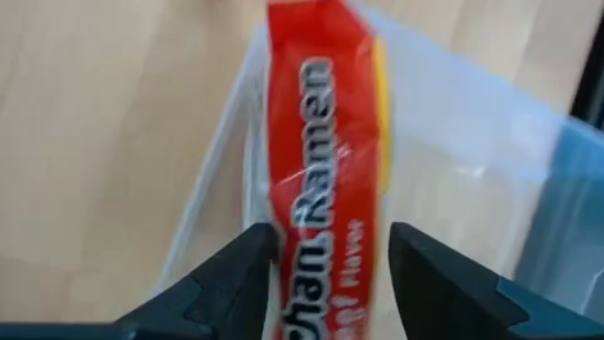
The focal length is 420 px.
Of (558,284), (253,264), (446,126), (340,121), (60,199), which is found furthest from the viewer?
(558,284)

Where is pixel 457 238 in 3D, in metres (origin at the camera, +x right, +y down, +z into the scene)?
(0.088, 0.039, 0.240)

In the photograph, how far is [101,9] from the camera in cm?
17.1

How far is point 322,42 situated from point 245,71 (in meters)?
0.096

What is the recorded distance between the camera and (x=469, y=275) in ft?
0.249

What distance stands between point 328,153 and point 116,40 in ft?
0.409

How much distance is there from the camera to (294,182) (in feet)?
0.327

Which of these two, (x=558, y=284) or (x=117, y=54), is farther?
(x=558, y=284)

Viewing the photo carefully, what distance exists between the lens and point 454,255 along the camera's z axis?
8.5 centimetres

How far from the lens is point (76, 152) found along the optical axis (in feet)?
0.570

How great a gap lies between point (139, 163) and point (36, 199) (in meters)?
0.044

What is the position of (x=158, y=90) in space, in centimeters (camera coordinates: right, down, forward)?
(-6.4, -3.5, 18.1)

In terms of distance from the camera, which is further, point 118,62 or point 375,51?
point 118,62

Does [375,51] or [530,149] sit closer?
[375,51]

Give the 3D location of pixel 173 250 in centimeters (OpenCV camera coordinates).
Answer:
(-6.0, 3.7, 19.1)

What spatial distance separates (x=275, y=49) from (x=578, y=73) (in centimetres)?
23.5

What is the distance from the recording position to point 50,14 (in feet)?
0.542

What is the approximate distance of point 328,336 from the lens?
9.9 cm

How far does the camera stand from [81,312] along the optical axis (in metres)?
0.181

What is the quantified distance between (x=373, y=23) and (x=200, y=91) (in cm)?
9.4

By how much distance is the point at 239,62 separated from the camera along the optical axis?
0.627ft

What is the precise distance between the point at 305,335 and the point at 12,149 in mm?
146

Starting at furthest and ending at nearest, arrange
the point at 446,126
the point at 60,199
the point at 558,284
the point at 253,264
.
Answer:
the point at 558,284
the point at 446,126
the point at 60,199
the point at 253,264
